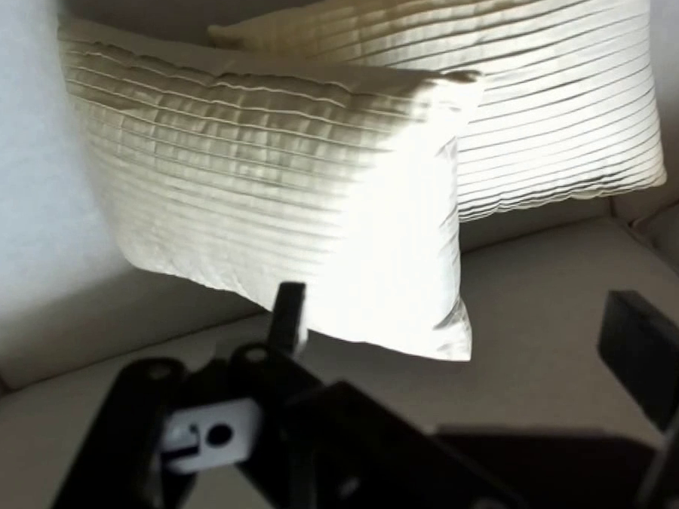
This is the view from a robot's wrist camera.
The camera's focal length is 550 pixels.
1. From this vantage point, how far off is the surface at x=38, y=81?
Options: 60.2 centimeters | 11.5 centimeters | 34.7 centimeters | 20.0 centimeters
60.2 centimeters
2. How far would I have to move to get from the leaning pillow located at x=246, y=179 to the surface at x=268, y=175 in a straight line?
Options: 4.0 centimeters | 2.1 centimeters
2.1 centimeters
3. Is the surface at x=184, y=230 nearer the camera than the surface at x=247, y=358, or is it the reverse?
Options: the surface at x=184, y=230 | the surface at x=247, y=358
the surface at x=247, y=358
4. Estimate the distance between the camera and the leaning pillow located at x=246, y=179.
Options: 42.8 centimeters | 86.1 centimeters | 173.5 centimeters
42.8 centimeters
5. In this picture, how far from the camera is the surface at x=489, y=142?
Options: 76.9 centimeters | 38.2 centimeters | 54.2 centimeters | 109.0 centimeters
54.2 centimeters
